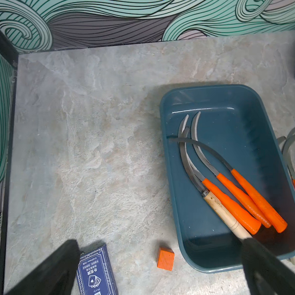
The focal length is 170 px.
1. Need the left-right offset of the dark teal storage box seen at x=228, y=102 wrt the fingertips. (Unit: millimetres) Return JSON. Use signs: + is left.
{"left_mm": -182}
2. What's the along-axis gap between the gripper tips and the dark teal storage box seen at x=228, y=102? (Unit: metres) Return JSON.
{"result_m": 0.38}
